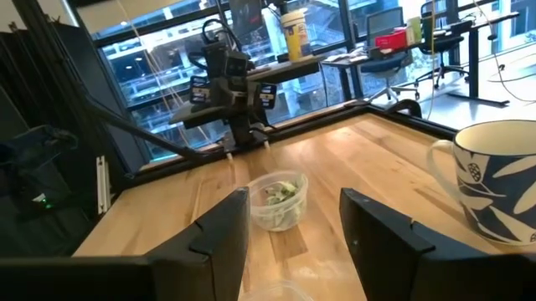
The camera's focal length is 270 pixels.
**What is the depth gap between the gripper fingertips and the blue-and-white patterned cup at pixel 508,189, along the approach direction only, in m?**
Roughly 0.122 meters ahead of the tips.

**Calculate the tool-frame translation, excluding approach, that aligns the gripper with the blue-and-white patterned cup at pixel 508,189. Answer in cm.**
Move 20.6 centimeters right and 6.3 centimeters down.

